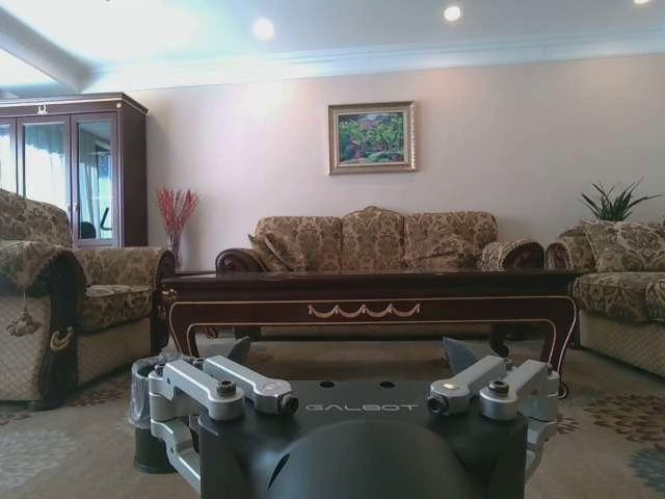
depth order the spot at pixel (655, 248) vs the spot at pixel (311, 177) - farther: The spot at pixel (311, 177)
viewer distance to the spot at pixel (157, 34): 347 cm
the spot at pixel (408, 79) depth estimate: 374 cm
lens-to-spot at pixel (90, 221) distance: 366 cm
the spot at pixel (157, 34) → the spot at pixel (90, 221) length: 175 cm
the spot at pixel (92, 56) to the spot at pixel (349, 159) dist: 261 cm
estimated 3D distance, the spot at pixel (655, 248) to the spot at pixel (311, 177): 262 cm
